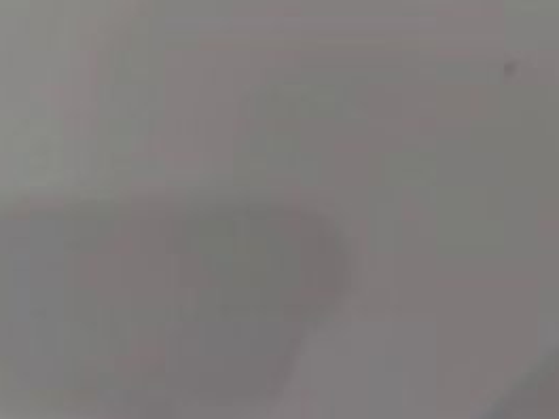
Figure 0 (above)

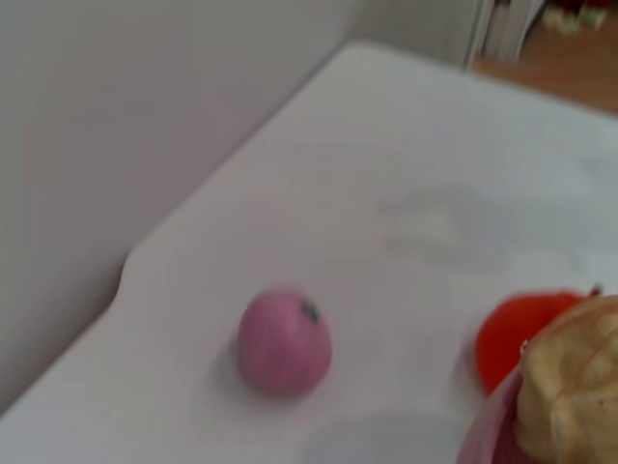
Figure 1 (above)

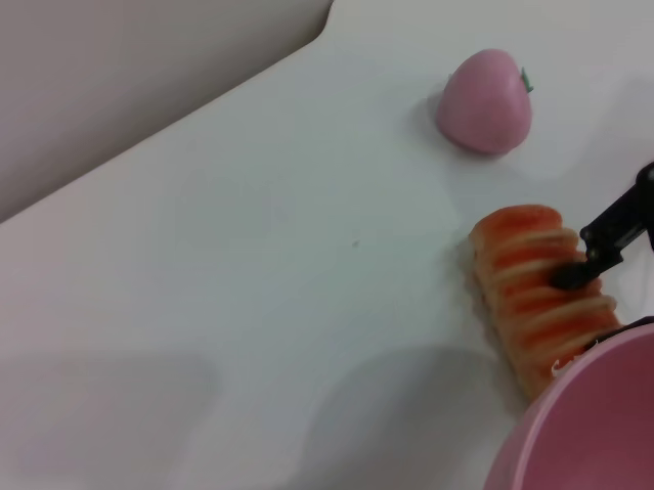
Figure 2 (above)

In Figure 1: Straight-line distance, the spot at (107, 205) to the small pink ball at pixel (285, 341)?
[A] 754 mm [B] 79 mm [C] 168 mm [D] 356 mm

C

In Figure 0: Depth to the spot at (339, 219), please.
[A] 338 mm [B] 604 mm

A

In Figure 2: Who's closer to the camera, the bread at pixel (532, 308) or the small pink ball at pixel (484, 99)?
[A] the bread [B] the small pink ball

A

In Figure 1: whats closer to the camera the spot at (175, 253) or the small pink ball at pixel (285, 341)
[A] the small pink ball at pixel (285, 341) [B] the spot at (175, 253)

A

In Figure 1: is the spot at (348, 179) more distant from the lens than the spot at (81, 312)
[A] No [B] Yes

B

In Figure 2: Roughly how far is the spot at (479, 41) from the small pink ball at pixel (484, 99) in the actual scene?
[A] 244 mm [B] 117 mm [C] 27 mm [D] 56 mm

B

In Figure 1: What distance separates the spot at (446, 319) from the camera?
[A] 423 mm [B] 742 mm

A

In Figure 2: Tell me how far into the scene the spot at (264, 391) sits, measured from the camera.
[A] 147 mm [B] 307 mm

B

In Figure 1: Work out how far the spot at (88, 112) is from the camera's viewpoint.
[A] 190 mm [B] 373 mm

B

